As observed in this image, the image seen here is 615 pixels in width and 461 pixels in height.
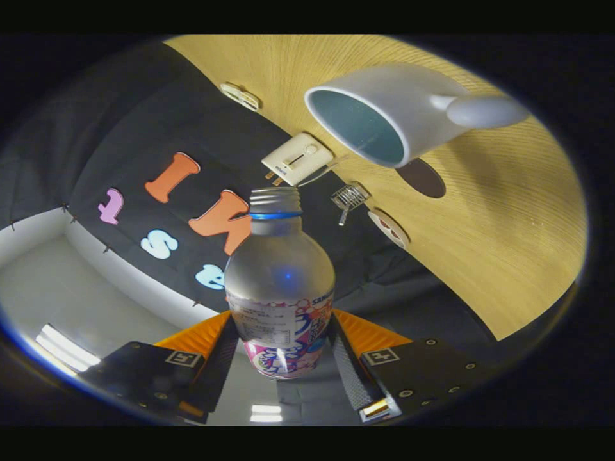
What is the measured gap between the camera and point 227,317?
11.6cm

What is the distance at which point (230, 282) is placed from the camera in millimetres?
98

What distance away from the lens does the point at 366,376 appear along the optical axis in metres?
0.063

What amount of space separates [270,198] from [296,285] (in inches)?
1.93

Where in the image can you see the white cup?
(384, 113)

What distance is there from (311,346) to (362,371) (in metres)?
0.049

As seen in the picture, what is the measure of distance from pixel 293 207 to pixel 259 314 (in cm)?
6.3

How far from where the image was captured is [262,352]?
0.105 m

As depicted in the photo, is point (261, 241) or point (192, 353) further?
point (261, 241)

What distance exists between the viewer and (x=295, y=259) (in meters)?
0.098

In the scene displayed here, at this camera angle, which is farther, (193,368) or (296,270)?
(296,270)

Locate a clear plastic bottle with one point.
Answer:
[279,276]

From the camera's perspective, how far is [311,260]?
0.102 metres

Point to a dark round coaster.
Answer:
[423,178]

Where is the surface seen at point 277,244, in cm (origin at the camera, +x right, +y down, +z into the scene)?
(-1.4, 0.8, 9.9)

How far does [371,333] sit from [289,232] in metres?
0.081

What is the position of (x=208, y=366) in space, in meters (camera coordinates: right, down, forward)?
(-0.042, 0.071, 0.068)

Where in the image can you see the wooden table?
(502, 212)

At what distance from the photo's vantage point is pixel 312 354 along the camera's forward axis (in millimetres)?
115

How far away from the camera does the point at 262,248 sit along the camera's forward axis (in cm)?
9.9

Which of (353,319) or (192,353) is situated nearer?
(192,353)

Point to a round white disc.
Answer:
(388, 229)
